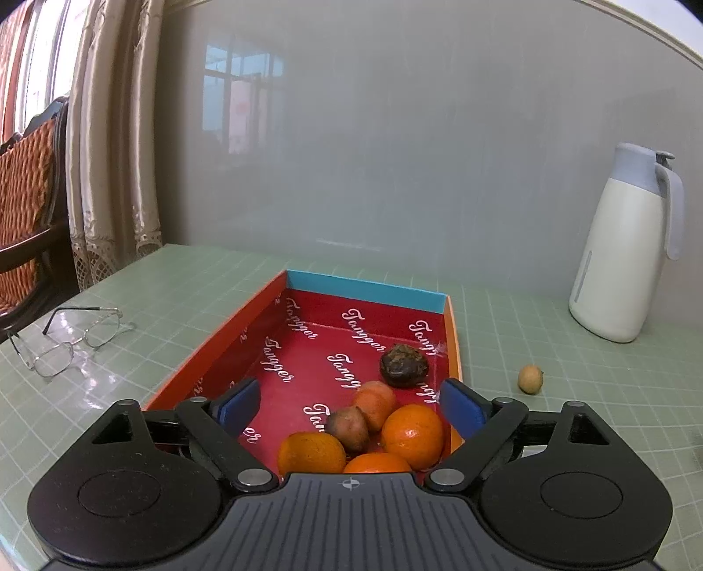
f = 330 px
Checking: how far is pixel column 154, row 259 from my camera right now, in centimetres? A rough figure will do.
51
Which is the more faraway one, pixel column 186, row 225 or pixel column 373, row 174?
pixel column 186, row 225
Check the photo: how much farther is pixel column 378, row 182 than pixel column 91, row 366, in centimetres? A rough figure will do.
25
How far off is pixel column 93, row 238 from whoever took this picture, in centimetres? A rough figure will do.
49
Please report the distance between the lens and pixel column 325, row 105. Give it in centimetres. A rough figure will do.
46
Pixel column 378, row 182 to pixel column 186, row 225, how far, in centimetres? A rough figure will do.
41
Pixel column 373, row 174 from pixel column 91, row 366, distance, in centimetres? A rough figure will do.
46
